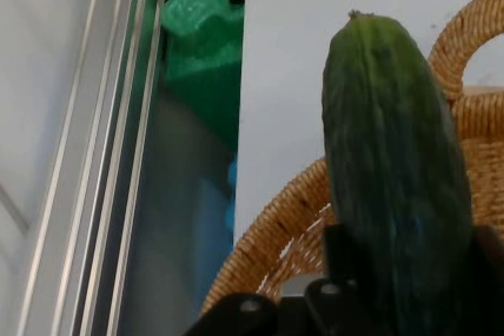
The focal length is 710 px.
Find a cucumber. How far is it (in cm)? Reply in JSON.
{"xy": [396, 202], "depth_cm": 15.6}
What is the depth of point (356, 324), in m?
0.118
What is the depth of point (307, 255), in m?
0.337
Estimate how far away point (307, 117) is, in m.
0.469
